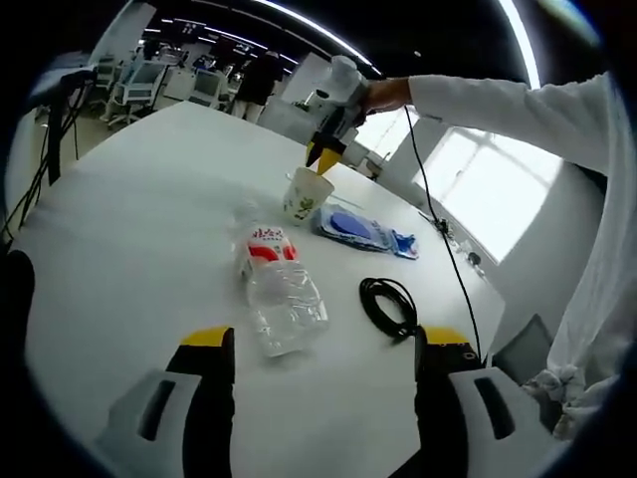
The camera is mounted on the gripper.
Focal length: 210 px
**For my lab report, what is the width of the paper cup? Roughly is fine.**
roughly 6 cm

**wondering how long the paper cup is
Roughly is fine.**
roughly 8 cm

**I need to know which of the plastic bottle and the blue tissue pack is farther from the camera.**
the blue tissue pack

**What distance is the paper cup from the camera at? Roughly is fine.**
roughly 31 cm

